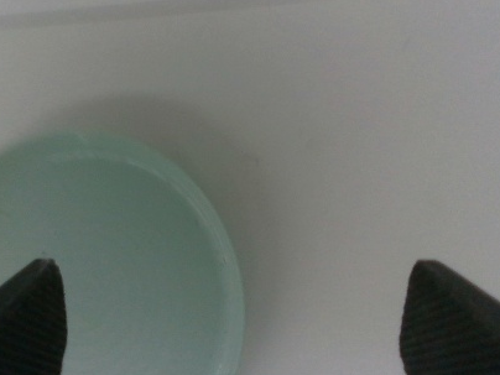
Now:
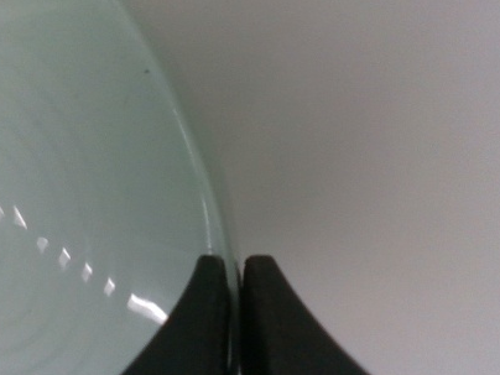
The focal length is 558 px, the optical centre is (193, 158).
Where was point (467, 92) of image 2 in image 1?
[407, 231]
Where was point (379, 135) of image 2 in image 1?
[354, 259]
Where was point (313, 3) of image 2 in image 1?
[306, 176]
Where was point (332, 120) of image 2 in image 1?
[322, 249]
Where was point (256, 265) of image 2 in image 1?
on the gripper
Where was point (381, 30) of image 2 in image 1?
[349, 192]
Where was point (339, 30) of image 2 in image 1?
[323, 192]
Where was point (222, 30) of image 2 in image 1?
[250, 192]
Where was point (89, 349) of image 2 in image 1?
out of view
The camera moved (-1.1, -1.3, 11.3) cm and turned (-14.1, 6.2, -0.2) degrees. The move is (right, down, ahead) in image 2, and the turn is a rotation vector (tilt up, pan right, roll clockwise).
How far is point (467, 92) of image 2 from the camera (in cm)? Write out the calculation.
In image 1: (407, 231)
Lens distortion: small
Corrected for the turn = (407, 231) rotated by (14.1, -6.2, 0.2) degrees = (340, 93)
Parallax in x = 340 - 467 = -127 px
Pixels from centre = 340 - 193 = 147 px
Depth = (focal length * move right - pixels from centre * move ahead) / parallax = (558 * (-1.1) - 147 * 11.3) / (-127) = (-613.8 - 1661.1) / (-127) = -2274.9 / (-127) = 17.9 cm
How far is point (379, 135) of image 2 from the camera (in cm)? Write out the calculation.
In image 1: (354, 259)
Lens distortion: small
Corrected for the turn = (354, 259) rotated by (14.1, -6.2, 0.2) degrees = (288, 120)
Parallax in x = 288 - 379 = -91 px
Pixels from centre = 288 - 193 = 95 px
Depth = (focal length * move right - pixels from centre * move ahead) / parallax = (558 * (-1.1) - 95 * 11.3) / (-91) = (-613.8 - 1073.5) / (-91) = -1687.3 / (-91) = 18.5 cm
